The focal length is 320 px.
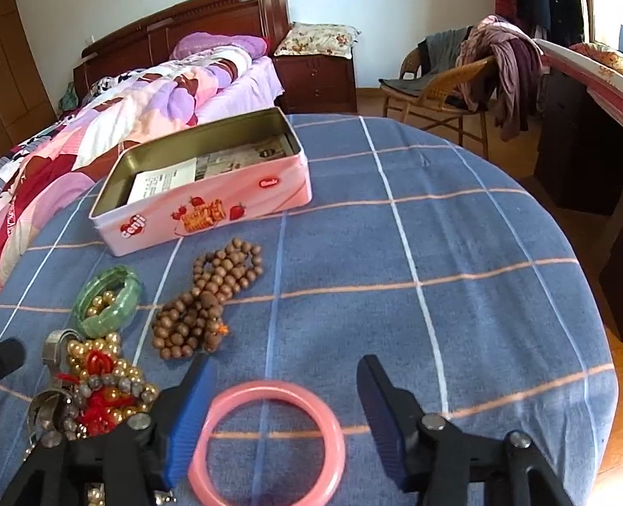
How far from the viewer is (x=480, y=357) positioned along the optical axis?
14.3cm

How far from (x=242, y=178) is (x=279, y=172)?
0.096 ft

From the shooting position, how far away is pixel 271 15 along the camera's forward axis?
1.71 m

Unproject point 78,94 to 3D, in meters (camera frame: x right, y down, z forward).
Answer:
(-2.126, -1.592, 2.068)

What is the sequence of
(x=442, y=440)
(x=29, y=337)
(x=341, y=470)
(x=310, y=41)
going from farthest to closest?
(x=310, y=41)
(x=29, y=337)
(x=341, y=470)
(x=442, y=440)

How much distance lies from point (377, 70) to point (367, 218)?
2.41 m

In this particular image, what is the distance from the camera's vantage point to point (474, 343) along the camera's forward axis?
0.495ft

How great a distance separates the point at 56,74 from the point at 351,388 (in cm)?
384.8

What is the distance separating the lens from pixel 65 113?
83.20 inches

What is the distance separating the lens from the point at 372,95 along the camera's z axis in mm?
2258

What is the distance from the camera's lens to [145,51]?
74.03 inches

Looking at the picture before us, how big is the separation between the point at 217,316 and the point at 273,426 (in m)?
0.07

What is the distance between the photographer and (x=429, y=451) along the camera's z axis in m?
0.07

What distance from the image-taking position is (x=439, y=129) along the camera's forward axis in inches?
61.98

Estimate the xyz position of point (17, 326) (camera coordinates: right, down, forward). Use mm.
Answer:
(-277, 62, 191)

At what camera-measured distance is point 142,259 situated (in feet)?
0.80

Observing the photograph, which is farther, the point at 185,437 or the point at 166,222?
the point at 166,222

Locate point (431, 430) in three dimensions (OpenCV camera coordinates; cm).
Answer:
(3.4, 4.7, 7.2)

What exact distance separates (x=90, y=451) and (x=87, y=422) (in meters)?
0.10

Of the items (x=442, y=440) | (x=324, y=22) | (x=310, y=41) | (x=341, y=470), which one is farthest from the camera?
(x=324, y=22)

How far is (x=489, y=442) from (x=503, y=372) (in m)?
0.08

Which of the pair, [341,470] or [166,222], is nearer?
[341,470]
